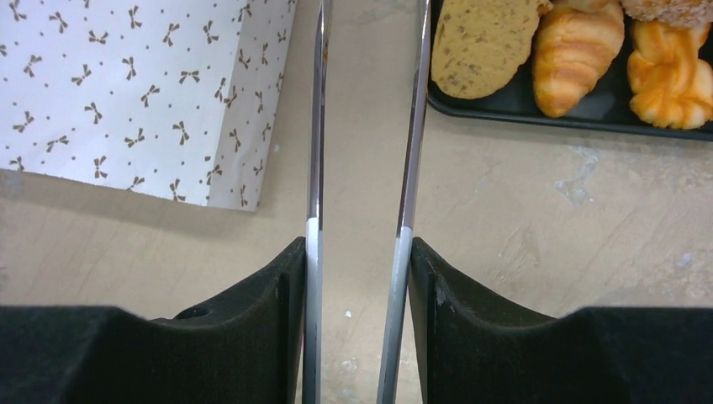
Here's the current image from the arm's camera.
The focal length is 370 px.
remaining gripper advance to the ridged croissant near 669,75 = 19 cm.
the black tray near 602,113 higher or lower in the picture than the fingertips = Higher.
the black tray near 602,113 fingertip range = 29 cm.
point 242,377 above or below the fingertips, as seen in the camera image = Below.
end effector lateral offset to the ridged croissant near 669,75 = 26 cm to the right.
